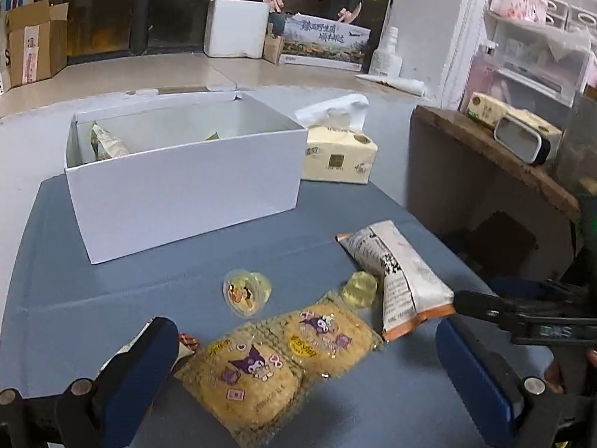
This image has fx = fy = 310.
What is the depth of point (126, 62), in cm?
65.2
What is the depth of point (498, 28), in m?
0.67
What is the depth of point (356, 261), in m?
0.38
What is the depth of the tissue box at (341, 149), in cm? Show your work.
Actual size ≈ 8.8 cm
Edge pixels: (337, 181), (344, 130)
Size in pixels = √((344 − 337)² + (181 − 130)²) = 51 px
Distance = focal length × actual size / size in pixels = 310 × 8.8 / 51 = 53.5 cm
